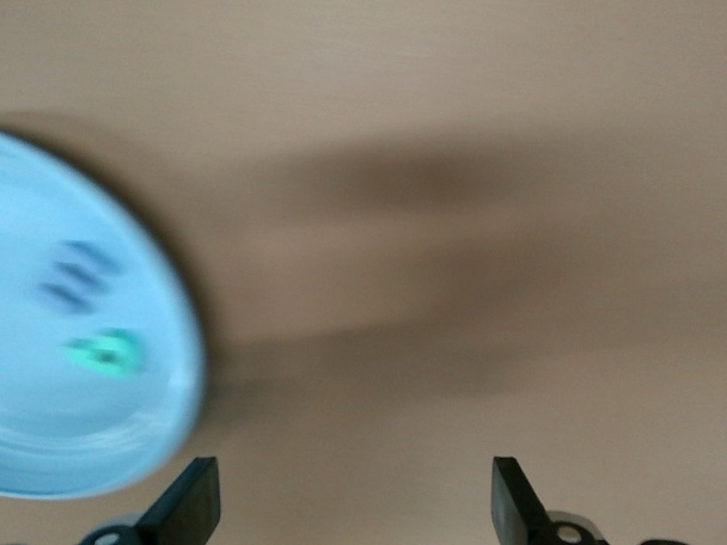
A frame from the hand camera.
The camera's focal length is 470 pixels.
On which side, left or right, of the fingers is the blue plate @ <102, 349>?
Left.
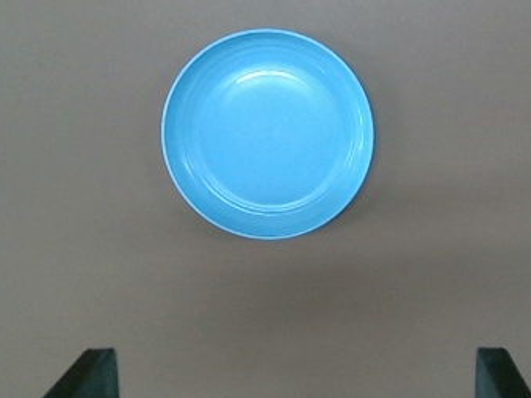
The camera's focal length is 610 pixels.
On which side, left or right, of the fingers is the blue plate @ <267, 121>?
Left.
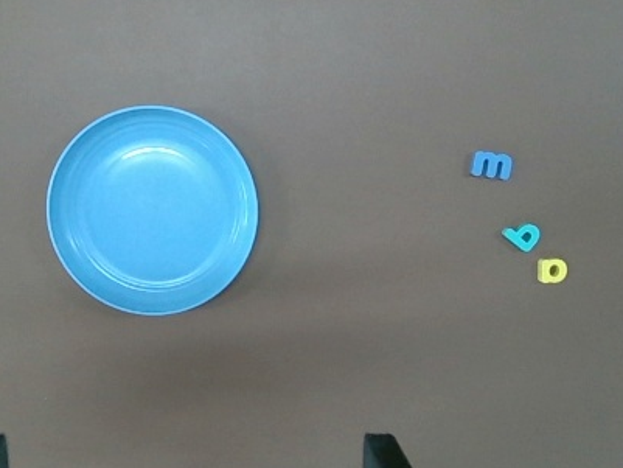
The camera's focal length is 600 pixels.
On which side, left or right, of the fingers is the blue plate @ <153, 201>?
Left.
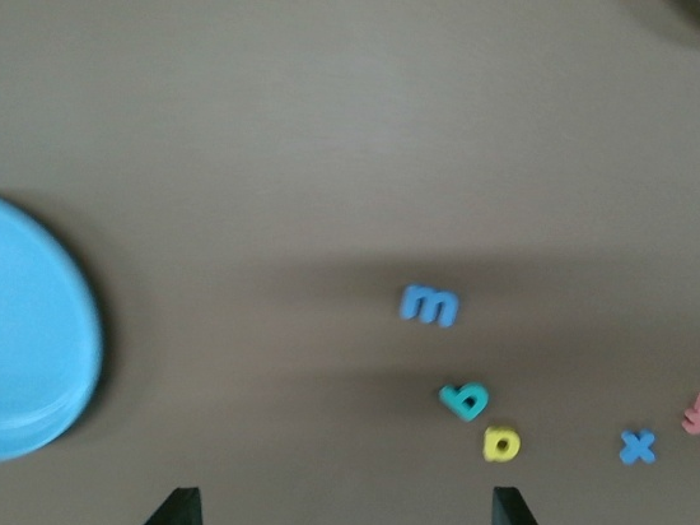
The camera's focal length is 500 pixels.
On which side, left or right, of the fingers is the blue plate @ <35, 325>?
Left.
